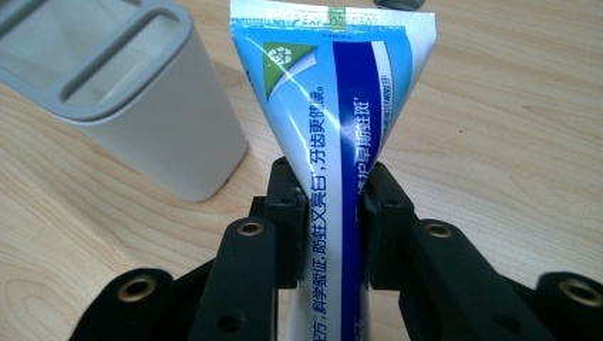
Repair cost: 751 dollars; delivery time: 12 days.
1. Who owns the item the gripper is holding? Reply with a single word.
Unknown
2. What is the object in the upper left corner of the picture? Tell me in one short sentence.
It is a whitish container with a grey rim and openings in its top.
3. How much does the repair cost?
751 dollars
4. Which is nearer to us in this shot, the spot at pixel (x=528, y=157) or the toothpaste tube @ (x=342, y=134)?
the toothpaste tube @ (x=342, y=134)
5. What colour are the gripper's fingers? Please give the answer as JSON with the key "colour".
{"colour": "black"}
